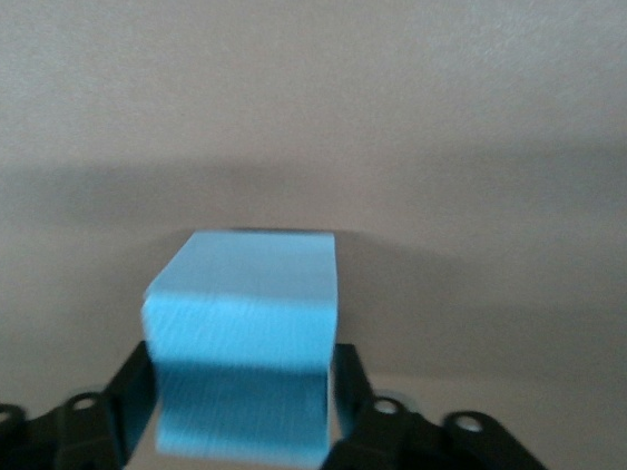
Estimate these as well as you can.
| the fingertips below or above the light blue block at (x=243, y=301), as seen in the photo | below |
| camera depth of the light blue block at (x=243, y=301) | 13.1 cm |
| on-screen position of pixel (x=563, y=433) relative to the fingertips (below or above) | below |
